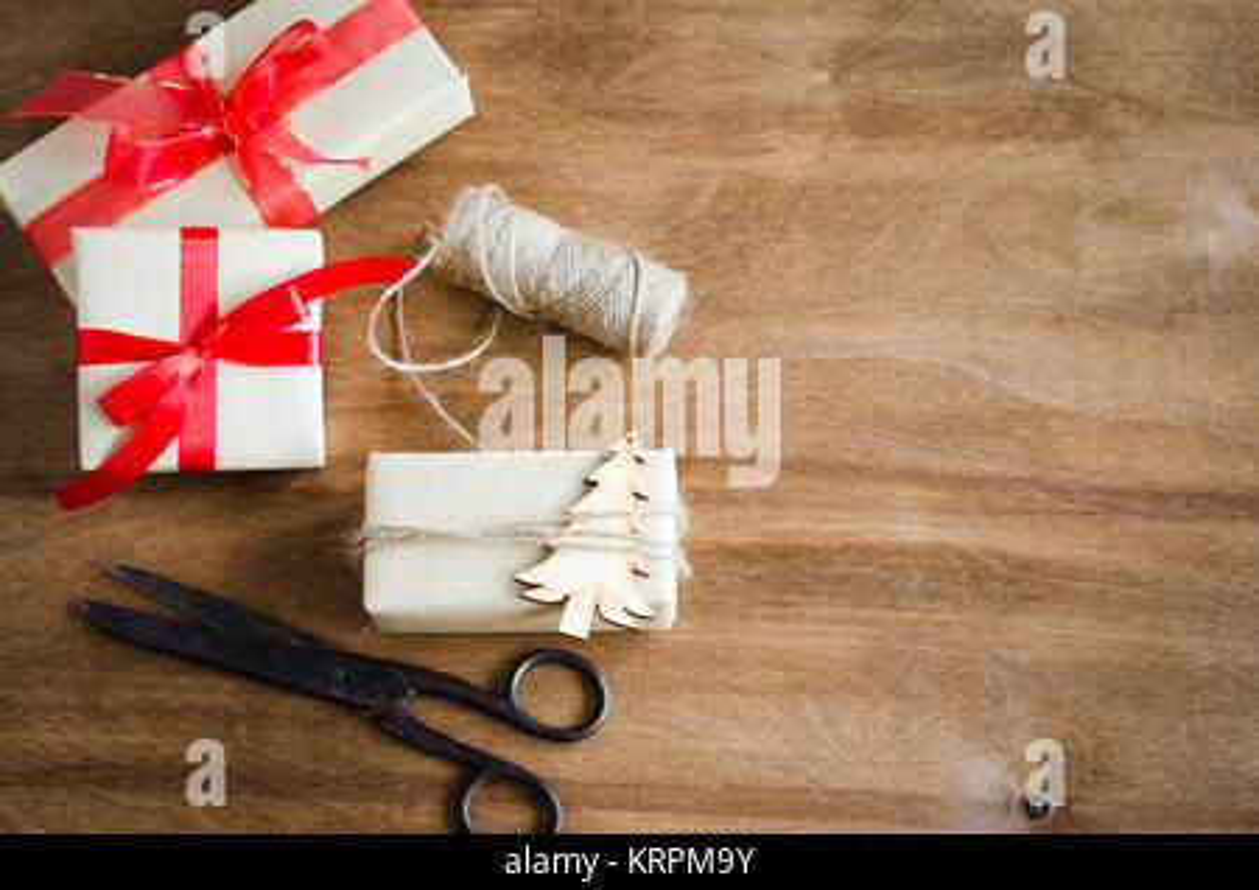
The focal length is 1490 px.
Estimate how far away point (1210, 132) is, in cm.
64.8
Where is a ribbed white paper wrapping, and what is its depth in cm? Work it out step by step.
Position in the image: (491, 561)
Edge pixels: (365, 558), (672, 519)
Span in the image = √((672 − 365)² + (558 − 519)²) = 309 px
Real span ≈ 11.9 cm
Distance from the camera = focal length × real span ÷ span in the image = 1490 × 11.9 ÷ 309 = 57.4 cm
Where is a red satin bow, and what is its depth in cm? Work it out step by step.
Position in the image: (188, 359)
Edge pixels: (57, 488), (409, 261)
Span in the image = √((409 − 57)² + (488 − 261)²) = 419 px
Real span ≈ 16.4 cm
Distance from the camera = focal length × real span ÷ span in the image = 1490 × 16.4 ÷ 419 = 58.3 cm
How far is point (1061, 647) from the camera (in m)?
0.621
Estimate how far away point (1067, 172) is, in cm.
64.5
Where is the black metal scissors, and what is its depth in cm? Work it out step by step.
Position in the image: (342, 675)
Edge pixels: (79, 603), (594, 731)
Span in the image = √((594 − 79)² + (731 − 603)²) = 531 px
Real span ≈ 21.1 cm
Distance from the camera = focal length × real span ÷ span in the image = 1490 × 21.1 ÷ 531 = 59.2 cm
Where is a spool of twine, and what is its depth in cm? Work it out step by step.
Position in the image: (535, 284)
Edge pixels: (393, 284), (684, 286)
Span in the image = √((684 − 393)² + (286 − 284)²) = 291 px
Real span ≈ 11.7 cm
Distance from the camera = focal length × real span ÷ span in the image = 1490 × 11.7 ÷ 291 = 59.9 cm
